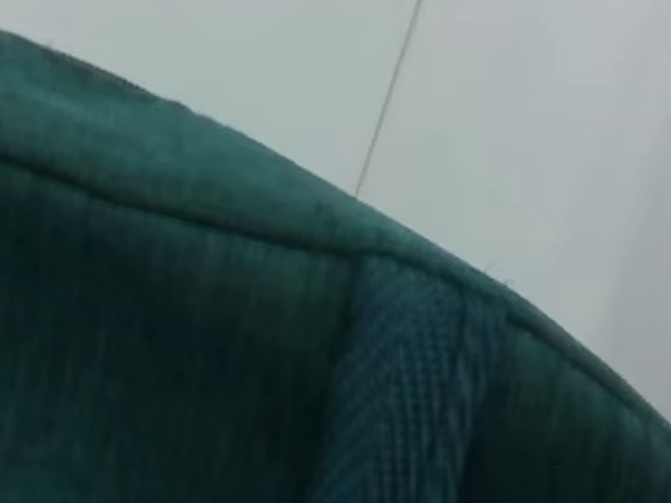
The surface at (646, 499) sits 0.174m from the camera.
The range offset of the surface at (578, 66) beyond the surface at (431, 455) is 0.706m.
Comparing the surface at (517, 391) with the surface at (503, 143), the nearer to the camera is the surface at (517, 391).
Going straight from the surface at (517, 391) to the surface at (503, 143) covers 0.671m.
